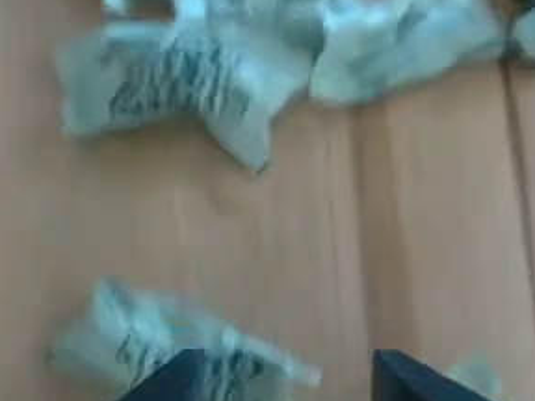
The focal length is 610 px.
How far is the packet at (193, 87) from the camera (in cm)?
13.8
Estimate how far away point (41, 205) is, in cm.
13.6
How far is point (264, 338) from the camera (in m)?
0.137
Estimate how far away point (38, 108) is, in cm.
14.0
